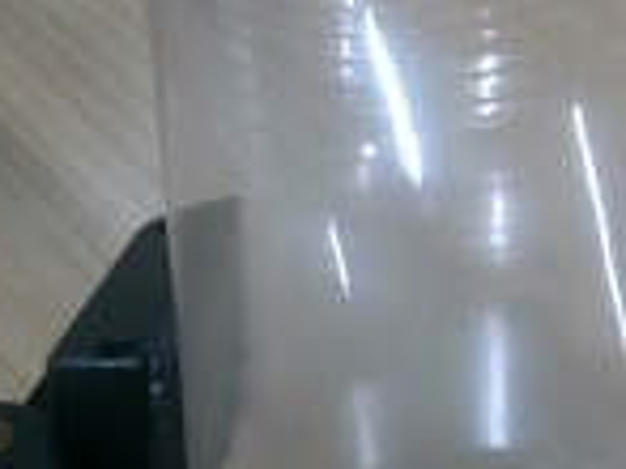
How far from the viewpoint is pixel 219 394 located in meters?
0.077

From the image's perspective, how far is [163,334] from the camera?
0.079 m

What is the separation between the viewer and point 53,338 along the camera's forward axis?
0.626ft

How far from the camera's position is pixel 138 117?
218 millimetres

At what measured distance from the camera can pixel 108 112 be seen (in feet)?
0.714

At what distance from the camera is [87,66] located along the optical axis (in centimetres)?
22.3

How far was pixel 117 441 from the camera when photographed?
7.4 centimetres

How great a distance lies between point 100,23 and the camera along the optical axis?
0.751 feet
